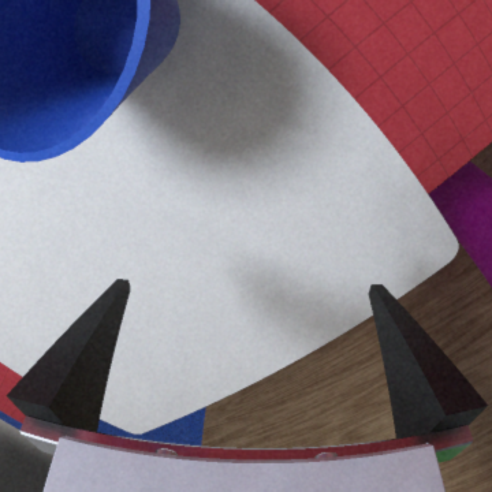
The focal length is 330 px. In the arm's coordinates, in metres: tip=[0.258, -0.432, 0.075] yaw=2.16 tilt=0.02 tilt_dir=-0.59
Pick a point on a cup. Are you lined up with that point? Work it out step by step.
Cup: pixel (43, 67)
Spot straight below the gripper: (253, 206)
Gap right in the image ≈ -0.086 m
Gap up in the image ≈ 0.083 m
Image right, in the arm's axes = (cos(yaw), sin(yaw)) = (cos(2.16), sin(2.16)) = (-0.556, 0.831)
Image up, in the arm's axes = (-sin(yaw), cos(yaw)) = (-0.831, -0.556)
Move = gap right × image right + gap up × image up = -0.086 × (-0.556, 0.831) + 0.083 × (-0.831, -0.556) = (-0.021, -0.118) m
Goal = tip + move = (0.258, -0.432) + (-0.021, -0.118) = (0.237, -0.550) m
Distance to move = √((-0.021)² + (-0.118)²) = 0.120 m
Lined up (within 0.02 m)? 0.120 ≥ 0.02, so no
